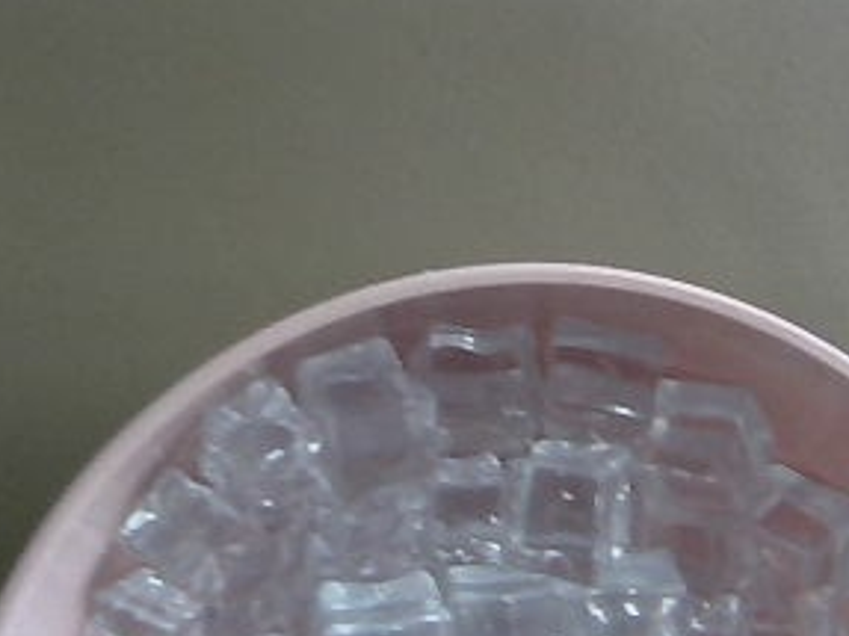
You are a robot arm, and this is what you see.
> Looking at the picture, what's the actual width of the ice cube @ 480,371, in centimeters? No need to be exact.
I'd say 2 cm.
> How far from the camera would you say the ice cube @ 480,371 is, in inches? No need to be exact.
Around 11 in.
